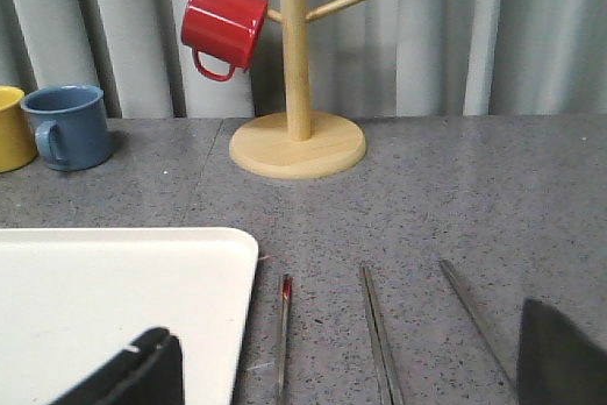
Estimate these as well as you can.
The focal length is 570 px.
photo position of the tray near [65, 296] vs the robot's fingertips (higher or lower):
higher
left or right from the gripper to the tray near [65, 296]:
left
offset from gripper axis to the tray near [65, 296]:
left: 20.6 cm, then down: 13.6 cm
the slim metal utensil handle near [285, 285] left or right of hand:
left
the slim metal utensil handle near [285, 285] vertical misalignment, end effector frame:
down: 13.4 cm
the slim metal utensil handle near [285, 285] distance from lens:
42.8 cm
